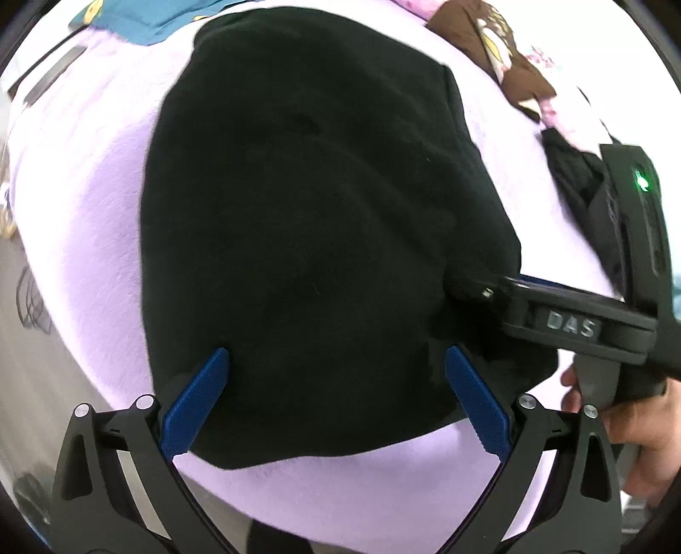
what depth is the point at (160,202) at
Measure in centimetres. 10.3 centimetres
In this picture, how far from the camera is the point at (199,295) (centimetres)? 10.4 centimetres
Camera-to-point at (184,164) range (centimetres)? 10.6 centimetres
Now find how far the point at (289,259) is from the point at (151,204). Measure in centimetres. 7.7 centimetres
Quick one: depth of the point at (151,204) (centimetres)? 10.3 centimetres
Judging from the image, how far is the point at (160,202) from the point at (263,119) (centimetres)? 6.8 centimetres
